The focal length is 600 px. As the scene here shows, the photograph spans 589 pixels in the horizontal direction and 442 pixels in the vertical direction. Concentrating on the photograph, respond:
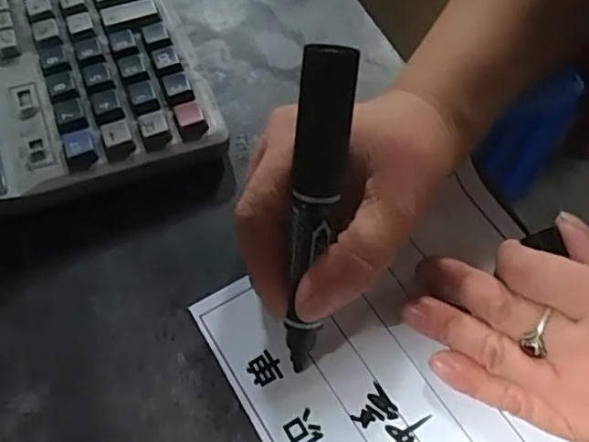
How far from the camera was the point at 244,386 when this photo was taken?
246 mm

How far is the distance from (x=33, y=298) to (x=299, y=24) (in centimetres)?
21.4

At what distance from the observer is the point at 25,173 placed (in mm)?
270

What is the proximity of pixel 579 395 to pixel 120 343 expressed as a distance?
0.591 feet

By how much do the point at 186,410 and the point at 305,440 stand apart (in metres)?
0.049

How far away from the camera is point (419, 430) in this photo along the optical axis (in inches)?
9.36

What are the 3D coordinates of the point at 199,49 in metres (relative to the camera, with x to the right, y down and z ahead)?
(-0.055, -0.100, 0.346)

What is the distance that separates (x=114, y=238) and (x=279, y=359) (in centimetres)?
9.8

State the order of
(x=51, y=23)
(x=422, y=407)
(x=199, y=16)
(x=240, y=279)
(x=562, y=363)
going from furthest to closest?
(x=199, y=16) > (x=51, y=23) > (x=240, y=279) > (x=422, y=407) > (x=562, y=363)

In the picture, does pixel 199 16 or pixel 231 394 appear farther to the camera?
pixel 199 16

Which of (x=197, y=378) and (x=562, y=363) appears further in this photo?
(x=197, y=378)

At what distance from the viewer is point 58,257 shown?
27.4 cm

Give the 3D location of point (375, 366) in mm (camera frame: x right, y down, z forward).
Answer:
(34, 61, 251)

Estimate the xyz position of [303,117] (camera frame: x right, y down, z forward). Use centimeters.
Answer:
(0.3, -3.6, 20.7)

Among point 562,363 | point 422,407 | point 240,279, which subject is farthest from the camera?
point 240,279

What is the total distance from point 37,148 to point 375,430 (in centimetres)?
19.7

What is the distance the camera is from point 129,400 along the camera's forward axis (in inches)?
9.57

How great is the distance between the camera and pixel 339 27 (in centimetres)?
35.2

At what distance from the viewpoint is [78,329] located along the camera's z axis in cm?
25.8

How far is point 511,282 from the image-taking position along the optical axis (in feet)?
0.759

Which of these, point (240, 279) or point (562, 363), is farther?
point (240, 279)

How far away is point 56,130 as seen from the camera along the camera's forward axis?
287mm

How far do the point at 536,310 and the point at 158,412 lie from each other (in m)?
0.153
